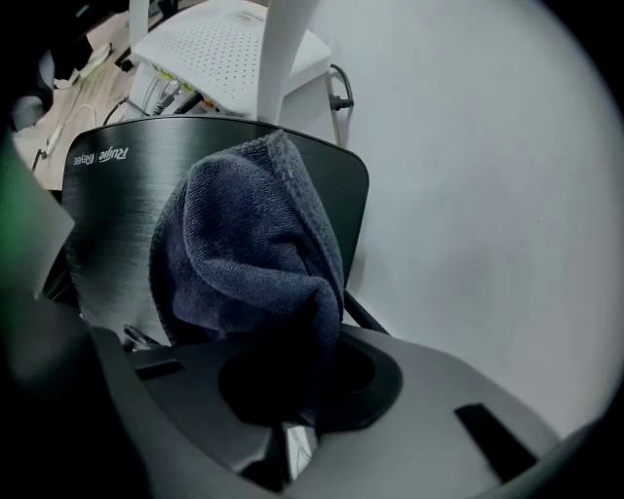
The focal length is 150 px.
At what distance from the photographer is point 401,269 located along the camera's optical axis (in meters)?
0.131

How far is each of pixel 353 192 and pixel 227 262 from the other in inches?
3.51

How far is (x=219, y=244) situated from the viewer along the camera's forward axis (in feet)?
0.251

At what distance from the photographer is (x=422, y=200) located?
10.2cm

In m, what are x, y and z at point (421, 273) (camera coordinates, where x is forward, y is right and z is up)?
(0.112, 0.094, -0.021)

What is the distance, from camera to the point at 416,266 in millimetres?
117

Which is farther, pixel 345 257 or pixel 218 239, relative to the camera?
pixel 345 257

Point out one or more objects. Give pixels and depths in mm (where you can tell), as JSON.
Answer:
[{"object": "white wall", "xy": [487, 196]}, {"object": "cloth", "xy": [249, 245], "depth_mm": 81}, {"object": "black router", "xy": [118, 196]}]

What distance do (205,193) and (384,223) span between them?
154mm

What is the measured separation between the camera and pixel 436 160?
8.3 cm

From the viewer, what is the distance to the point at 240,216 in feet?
0.255

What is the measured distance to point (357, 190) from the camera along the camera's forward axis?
0.091 m

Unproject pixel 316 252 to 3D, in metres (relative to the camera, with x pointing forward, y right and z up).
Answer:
(0.087, 0.001, -0.002)

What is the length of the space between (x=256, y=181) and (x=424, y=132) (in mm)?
135

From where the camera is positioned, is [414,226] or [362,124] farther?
[362,124]

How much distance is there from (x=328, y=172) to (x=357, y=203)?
0.028 metres

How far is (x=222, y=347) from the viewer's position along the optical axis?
0.059 m
